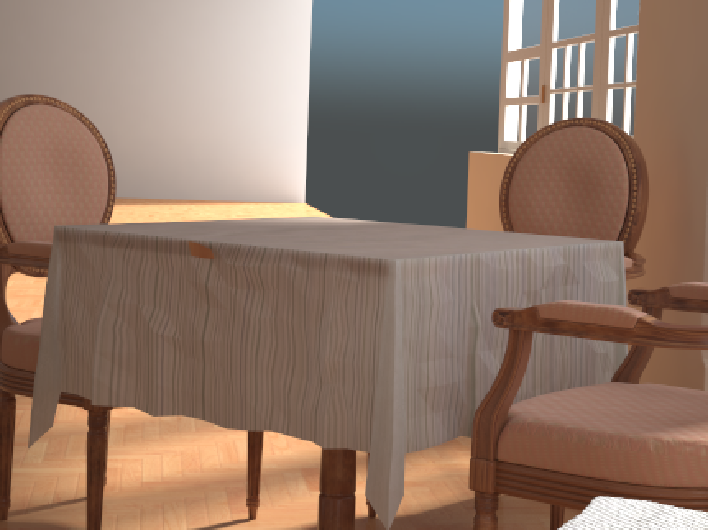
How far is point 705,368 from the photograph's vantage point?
10.9 feet

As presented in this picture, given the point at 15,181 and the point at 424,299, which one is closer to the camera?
the point at 424,299

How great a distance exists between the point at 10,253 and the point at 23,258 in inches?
1.4

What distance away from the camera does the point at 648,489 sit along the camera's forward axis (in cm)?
219

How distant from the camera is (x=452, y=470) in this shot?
151 inches

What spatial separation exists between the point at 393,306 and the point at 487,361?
0.30m

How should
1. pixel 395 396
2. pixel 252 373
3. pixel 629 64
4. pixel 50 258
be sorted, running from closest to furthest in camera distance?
pixel 395 396 < pixel 252 373 < pixel 50 258 < pixel 629 64

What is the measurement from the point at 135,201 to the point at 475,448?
1463 centimetres

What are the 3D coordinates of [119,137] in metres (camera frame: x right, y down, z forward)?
(-2.77, -1.52, 17.26)

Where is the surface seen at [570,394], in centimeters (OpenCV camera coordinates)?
(38, 22, 253)

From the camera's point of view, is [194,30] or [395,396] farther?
[194,30]

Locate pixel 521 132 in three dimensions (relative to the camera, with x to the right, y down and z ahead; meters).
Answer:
(0.81, -0.64, 6.98)

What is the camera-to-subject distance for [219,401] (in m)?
2.47

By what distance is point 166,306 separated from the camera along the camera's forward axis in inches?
100

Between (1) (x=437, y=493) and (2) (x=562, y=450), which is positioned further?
(1) (x=437, y=493)

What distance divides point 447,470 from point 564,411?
4.91 ft

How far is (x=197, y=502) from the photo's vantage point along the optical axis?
3432mm

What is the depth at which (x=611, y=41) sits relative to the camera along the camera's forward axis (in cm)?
564

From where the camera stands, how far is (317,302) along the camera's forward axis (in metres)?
2.34

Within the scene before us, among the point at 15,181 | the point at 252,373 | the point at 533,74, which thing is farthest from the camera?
the point at 533,74

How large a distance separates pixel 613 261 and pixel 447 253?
550 millimetres

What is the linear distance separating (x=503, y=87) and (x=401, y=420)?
5.26m

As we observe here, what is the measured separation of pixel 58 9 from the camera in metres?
17.0
